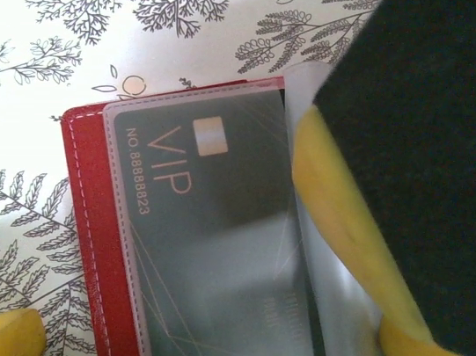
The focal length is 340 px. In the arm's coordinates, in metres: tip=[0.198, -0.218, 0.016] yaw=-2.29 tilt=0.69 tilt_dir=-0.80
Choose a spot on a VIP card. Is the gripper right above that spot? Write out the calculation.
VIP card: at (212, 249)
Going straight down, the gripper lands at: (212, 321)
Gap right in the image ≈ 0.001 m
Gap up in the image ≈ 0.019 m
Image right, in the arm's axes = (cos(yaw), sin(yaw)) = (cos(-2.29), sin(-2.29)) = (-0.659, -0.752)
Image up, in the arm's axes = (-sin(yaw), cos(yaw)) = (0.752, -0.659)
Move = gap right × image right + gap up × image up = 0.001 × (-0.659, -0.752) + 0.019 × (0.752, -0.659) = (0.014, -0.013) m
New position = tip + move = (0.198, -0.218) + (0.014, -0.013) = (0.212, -0.231) m
Distance to move = √(0.014² + (-0.013)²) = 0.019 m
Lined up (within 0.02 m)? 0.019 < 0.02, so yes
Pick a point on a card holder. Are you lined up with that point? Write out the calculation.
Card holder: at (89, 249)
Going straight down, the gripper lands at: (212, 321)
Gap right in the image ≈ -0.033 m
Gap up in the image ≈ 0.020 m
Image right, in the arm's axes = (cos(yaw), sin(yaw)) = (cos(-2.29), sin(-2.29)) = (-0.659, -0.752)
Image up, in the arm's axes = (-sin(yaw), cos(yaw)) = (0.752, -0.659)
Move = gap right × image right + gap up × image up = -0.033 × (-0.659, -0.752) + 0.020 × (0.752, -0.659) = (0.037, 0.012) m
New position = tip + move = (0.198, -0.218) + (0.037, 0.012) = (0.235, -0.206) m
Distance to move = √(0.037² + 0.012²) = 0.039 m
Lined up (within 0.02 m)? 0.039 ≥ 0.02, so no
